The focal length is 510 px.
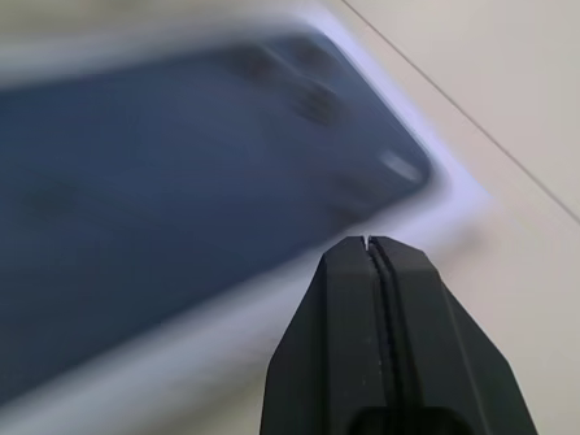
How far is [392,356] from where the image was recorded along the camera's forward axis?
0.06 m

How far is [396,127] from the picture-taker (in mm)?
183

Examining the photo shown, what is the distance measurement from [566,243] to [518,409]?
14.6 centimetres

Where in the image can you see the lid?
[107, 207]

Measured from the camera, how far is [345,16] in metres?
0.23

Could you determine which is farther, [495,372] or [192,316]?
[192,316]

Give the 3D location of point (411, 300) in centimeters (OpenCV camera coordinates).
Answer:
(1.7, 1.1, 7.0)

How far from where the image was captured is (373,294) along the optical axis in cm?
7.2

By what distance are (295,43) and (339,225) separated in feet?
0.29

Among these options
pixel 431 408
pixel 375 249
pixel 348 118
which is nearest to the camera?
pixel 431 408

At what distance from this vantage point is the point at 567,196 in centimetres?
20.0

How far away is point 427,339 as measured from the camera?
6.4cm

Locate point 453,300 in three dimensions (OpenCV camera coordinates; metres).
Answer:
(0.024, 0.012, 0.072)

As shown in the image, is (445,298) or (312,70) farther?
(312,70)

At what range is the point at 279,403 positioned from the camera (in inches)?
2.46

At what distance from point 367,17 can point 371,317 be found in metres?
0.20

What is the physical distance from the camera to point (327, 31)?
21.2 cm
